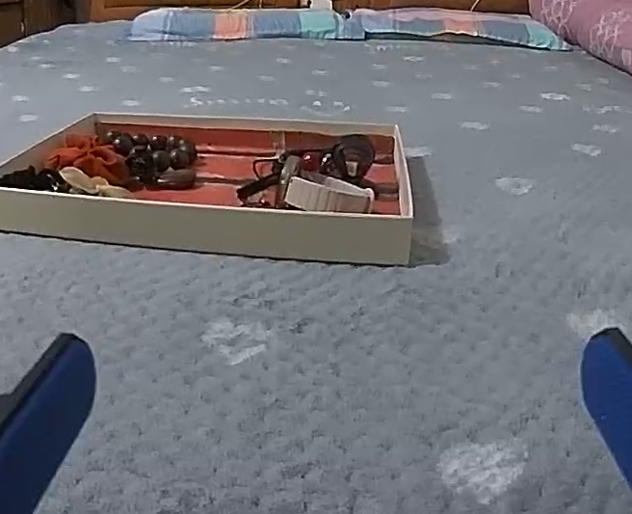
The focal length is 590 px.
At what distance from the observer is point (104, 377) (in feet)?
0.909

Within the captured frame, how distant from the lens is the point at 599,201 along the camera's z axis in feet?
1.576

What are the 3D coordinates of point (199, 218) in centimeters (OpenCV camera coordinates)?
(-7.6, -2.4, 38.6)

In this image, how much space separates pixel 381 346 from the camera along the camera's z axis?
0.309 m

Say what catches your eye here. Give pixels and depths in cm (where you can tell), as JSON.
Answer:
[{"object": "orange scrunchie", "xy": [87, 155]}, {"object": "bedspread", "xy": [333, 491], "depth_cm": 21.6}, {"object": "white band", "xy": [329, 193]}]

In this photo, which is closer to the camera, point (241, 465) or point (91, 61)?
point (241, 465)

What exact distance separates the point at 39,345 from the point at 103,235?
0.124 m

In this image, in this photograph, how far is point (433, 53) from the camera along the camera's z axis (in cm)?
137.4

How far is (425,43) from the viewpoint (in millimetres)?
1535

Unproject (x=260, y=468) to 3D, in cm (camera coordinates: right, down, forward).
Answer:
(-2.2, 8.6, 22.9)

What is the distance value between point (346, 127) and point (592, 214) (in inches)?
10.22

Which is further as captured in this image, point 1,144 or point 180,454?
point 1,144

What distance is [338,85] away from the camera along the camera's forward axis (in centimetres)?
98.1

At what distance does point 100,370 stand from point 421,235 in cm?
24.7

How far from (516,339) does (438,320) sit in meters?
0.046

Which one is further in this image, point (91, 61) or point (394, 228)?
point (91, 61)

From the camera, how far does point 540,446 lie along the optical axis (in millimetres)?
228

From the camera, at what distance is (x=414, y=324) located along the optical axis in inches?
12.86
